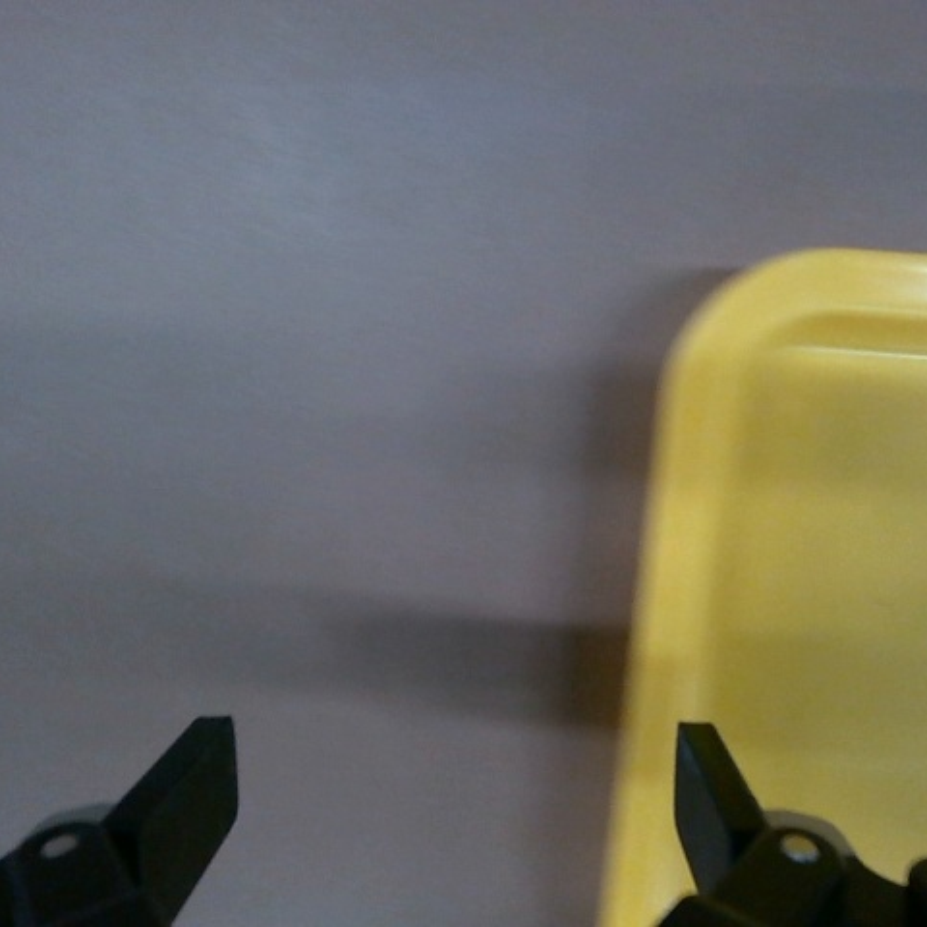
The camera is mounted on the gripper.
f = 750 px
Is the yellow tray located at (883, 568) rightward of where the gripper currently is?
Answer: Yes
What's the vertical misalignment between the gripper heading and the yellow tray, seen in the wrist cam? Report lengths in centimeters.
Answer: 2.4 centimetres up
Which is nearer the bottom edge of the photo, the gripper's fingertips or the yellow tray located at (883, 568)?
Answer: The gripper's fingertips
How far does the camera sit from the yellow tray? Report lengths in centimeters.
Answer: 21.5 centimetres
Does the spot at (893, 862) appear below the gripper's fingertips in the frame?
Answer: Yes
